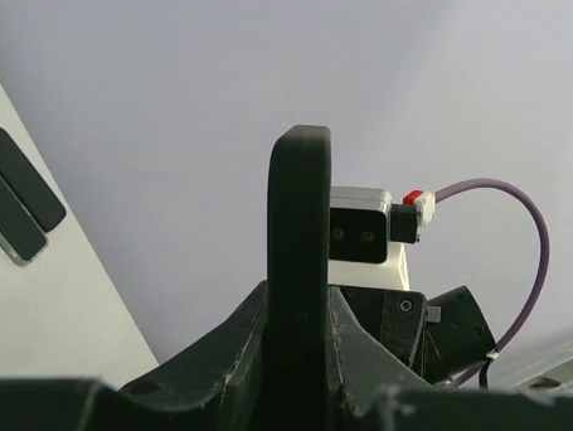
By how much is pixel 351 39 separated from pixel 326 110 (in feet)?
0.390

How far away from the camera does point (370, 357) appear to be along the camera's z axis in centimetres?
8.8

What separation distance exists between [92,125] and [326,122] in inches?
15.01

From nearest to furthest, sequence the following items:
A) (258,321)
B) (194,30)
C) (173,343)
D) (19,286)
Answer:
(258,321), (19,286), (194,30), (173,343)

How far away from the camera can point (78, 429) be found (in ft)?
0.114

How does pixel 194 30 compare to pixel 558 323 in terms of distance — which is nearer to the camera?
pixel 194 30

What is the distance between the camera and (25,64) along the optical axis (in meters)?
0.818

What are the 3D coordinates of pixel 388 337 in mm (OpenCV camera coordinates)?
(53, 63, 252)

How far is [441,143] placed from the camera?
83.3 cm

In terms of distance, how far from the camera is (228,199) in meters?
0.842

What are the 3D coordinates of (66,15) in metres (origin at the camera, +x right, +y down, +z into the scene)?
(-0.344, -0.312, 0.807)

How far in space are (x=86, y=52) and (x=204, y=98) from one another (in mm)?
198

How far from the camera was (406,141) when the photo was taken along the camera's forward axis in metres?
0.833

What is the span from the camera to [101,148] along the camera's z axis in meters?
0.832

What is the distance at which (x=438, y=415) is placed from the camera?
1.25 inches

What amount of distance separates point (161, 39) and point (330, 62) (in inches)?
10.66

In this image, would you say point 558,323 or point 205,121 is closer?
point 205,121

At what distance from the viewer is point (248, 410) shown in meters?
0.086

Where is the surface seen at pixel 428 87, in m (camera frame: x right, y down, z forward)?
(0.238, -0.212, 0.820)

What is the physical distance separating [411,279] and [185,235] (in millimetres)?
400

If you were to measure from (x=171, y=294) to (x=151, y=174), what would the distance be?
207 mm

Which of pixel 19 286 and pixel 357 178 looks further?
pixel 357 178

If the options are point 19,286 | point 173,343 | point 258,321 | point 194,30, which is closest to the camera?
point 258,321
